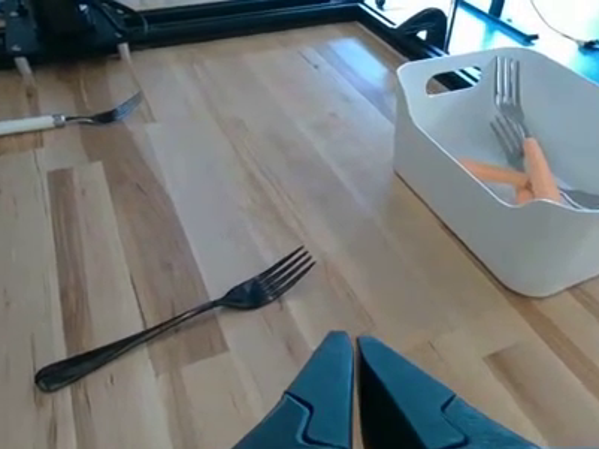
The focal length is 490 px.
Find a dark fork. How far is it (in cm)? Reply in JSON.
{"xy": [257, 291], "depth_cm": 31.5}
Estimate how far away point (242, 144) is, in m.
0.439
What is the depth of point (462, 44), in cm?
281.7
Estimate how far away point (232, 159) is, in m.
0.422
